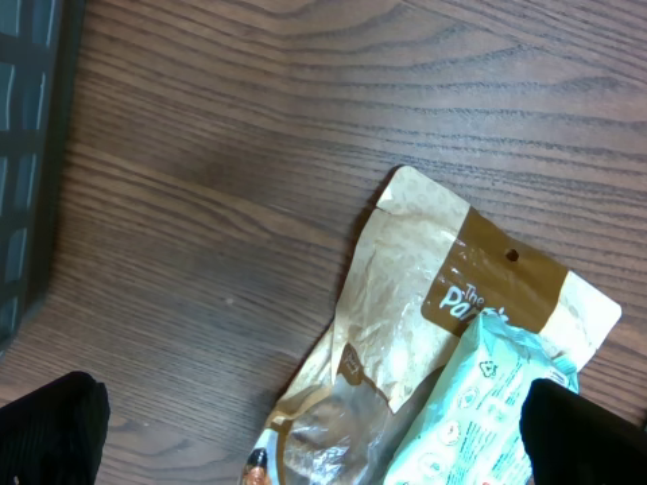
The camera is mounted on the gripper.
The gap between the jaw tips and the teal-and-white plastic packet at (461, 445) is about 16 centimeters.
Straight-line range from the fingertips to the shiny crinkled plastic wrapper: 14 centimeters.
